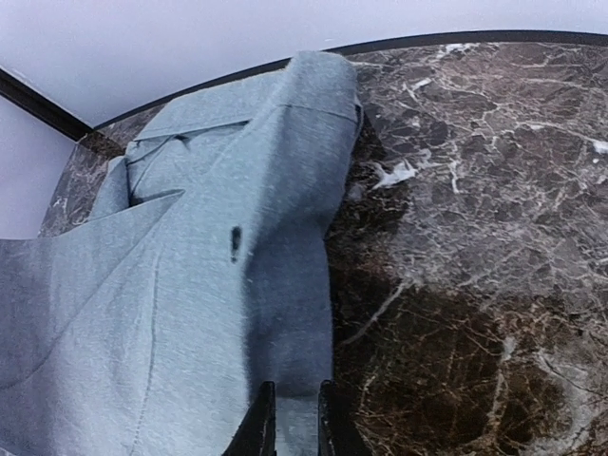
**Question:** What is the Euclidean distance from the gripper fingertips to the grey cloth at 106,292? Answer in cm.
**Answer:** 13.2 cm.

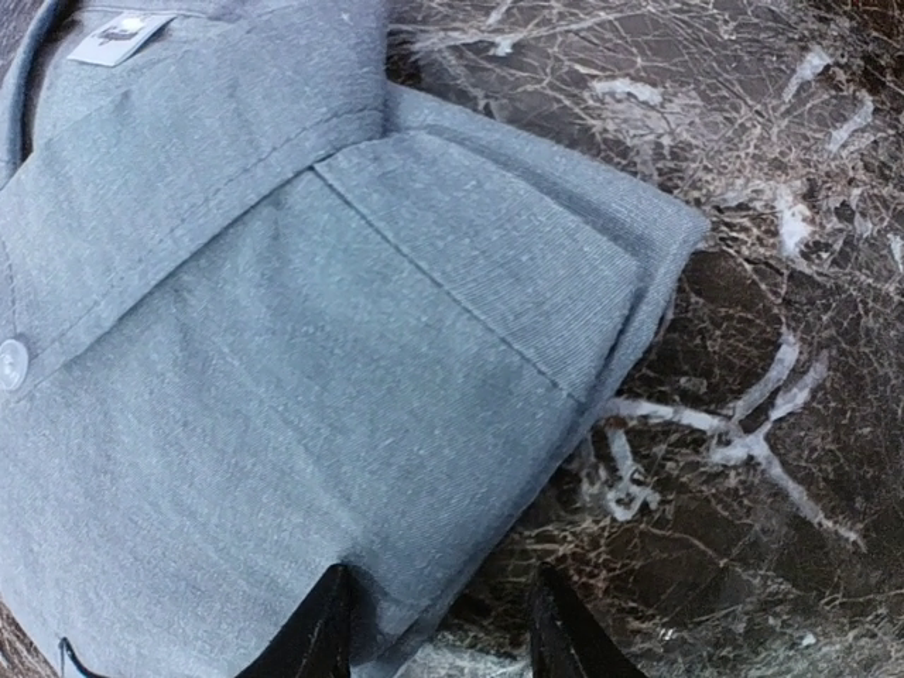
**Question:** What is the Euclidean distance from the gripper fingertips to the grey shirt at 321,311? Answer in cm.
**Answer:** 6.2 cm.

